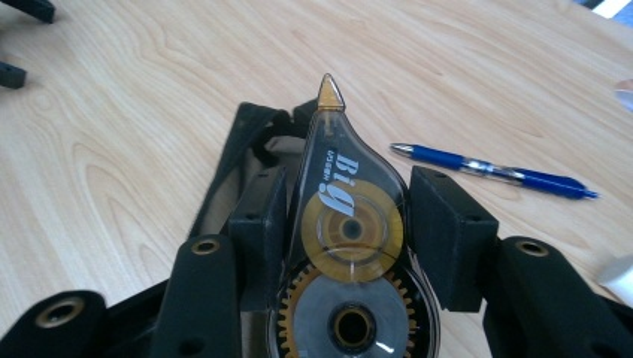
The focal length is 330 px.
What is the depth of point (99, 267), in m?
0.22
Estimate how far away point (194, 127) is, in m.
0.27
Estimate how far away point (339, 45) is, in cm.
31.9
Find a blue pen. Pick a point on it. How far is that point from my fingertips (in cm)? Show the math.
Where the fingertips would meet: at (341, 203), depth ≈ 11.2 cm
Blue pen: at (566, 187), depth ≈ 23.0 cm
Forward = object depth − fingertip depth = 23.0 − 11.2 = 11.8 cm
Right of the fingertips ≈ 17.1 cm
Down from the fingertips ≈ -0.3 cm
Straight-line distance = √(forward² + right² + down²) = √(11.8² + 17.1² + (-0.3)²) = 20.8 cm
